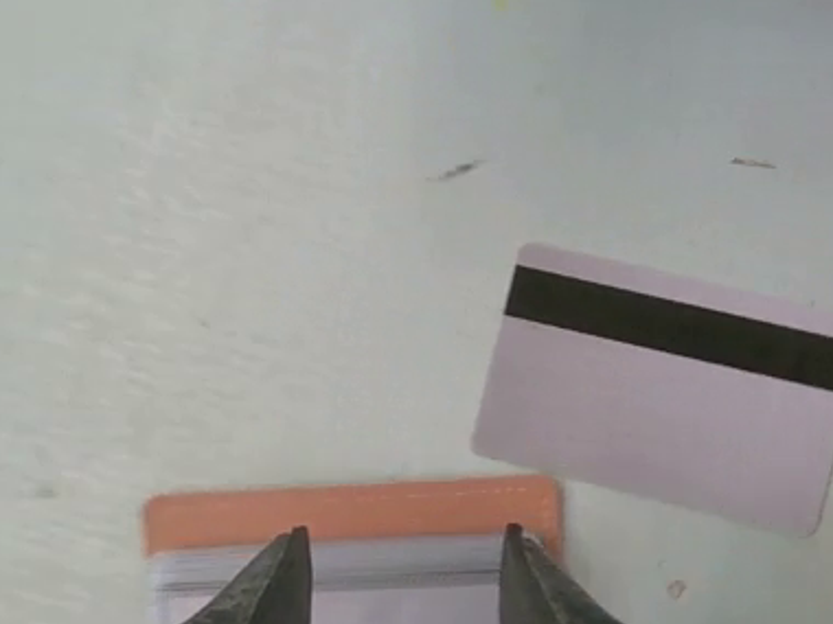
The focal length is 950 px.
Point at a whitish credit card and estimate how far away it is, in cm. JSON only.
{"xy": [671, 382], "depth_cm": 23.1}
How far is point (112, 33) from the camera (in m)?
0.243
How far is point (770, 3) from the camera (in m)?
0.228
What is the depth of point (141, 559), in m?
0.243
